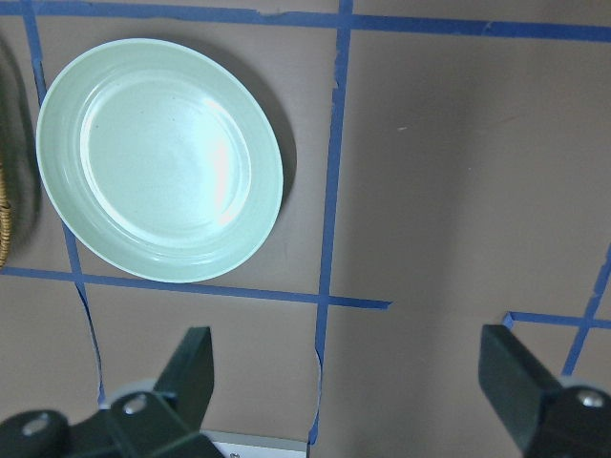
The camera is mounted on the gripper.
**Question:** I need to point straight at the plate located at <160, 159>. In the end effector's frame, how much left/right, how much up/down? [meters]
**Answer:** 0.142 m to the left, then 0.050 m up

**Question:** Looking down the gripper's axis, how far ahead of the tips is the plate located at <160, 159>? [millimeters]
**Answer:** about 221 mm

